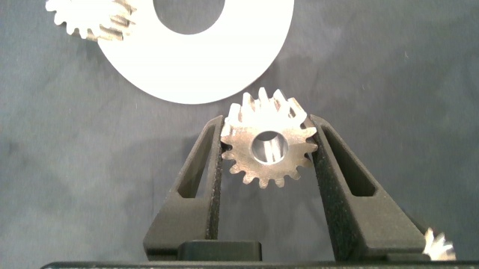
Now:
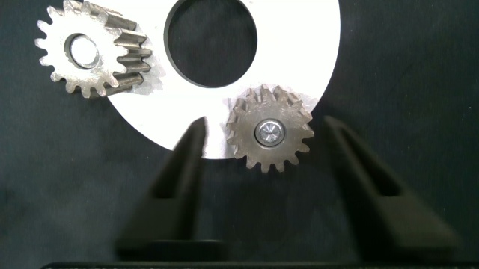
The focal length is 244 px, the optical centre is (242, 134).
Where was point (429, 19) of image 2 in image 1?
out of view
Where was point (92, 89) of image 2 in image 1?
[89, 30]
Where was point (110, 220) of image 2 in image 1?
[103, 169]
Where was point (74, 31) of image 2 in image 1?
out of view
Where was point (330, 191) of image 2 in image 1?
hidden
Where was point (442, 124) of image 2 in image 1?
[392, 64]
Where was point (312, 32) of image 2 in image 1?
out of view
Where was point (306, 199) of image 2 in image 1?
hidden
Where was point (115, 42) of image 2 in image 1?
out of view
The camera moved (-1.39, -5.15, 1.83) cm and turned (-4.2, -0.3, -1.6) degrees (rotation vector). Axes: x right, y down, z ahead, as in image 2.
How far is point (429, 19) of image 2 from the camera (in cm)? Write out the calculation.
Same point in image 1: out of view, so can't triangulate
Estimated depth ≈ 12.9 cm
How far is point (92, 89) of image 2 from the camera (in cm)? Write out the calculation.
Same point in image 1: (89, 30)
Lens distortion: small
With the camera's turn undone = (89, 30) rotated by (4.2, 0.3, 1.6) degrees = (89, 4)
Disparity in y = 4 - 89 = -85 px
Pixels from centre = 4 - 134 = -130 px
Depth = (focal length · move down - pixels from centre · move ahead) / disparity = (244 · (-5.15) - (-130) · 1.83) / (-85) = (-1256.6 - (-237.9)) / (-85) = -1018.7 / (-85) = 12.0 cm
